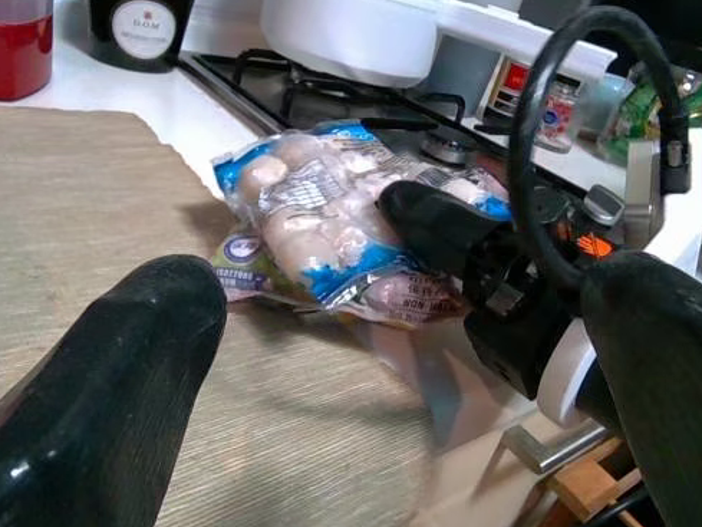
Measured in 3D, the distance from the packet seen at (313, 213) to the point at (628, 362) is 162 millimeters.
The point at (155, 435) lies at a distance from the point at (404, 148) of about 454 millimeters.
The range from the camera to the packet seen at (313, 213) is 235 millimeters.
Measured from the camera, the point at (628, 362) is 87 millimeters away.
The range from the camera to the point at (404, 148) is 506 millimeters.
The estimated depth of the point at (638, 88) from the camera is 745 millimeters.
